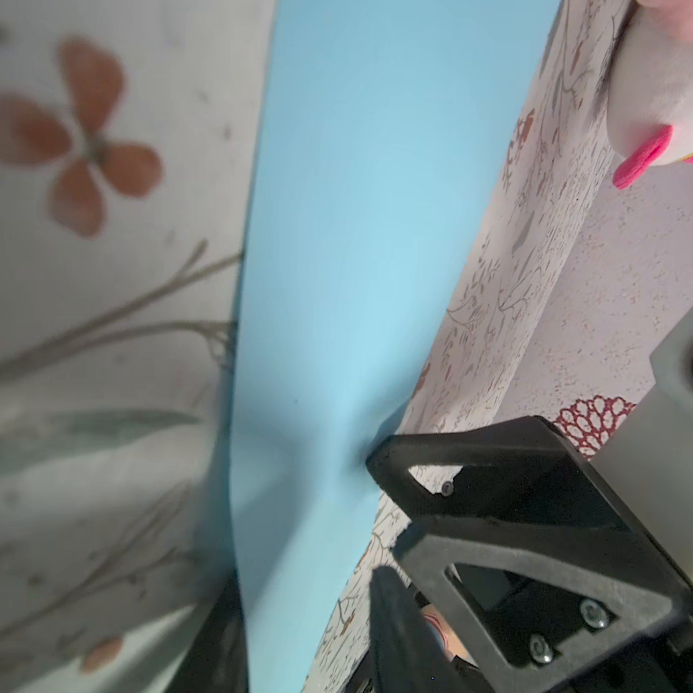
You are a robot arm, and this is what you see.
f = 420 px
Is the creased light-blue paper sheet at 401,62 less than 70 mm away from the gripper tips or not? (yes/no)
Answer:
no
